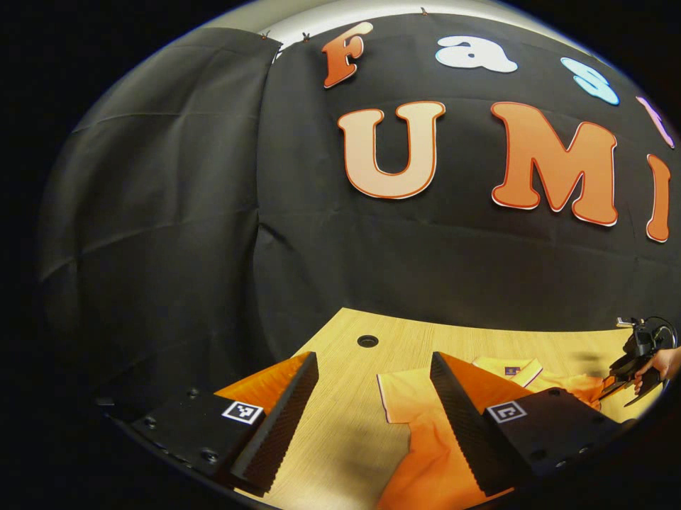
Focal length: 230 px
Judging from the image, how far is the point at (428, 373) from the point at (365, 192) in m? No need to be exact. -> 0.55 metres
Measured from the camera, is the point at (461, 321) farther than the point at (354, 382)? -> Yes
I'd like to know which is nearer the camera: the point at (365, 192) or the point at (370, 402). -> The point at (370, 402)
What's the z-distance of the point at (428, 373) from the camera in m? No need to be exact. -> 0.42 metres
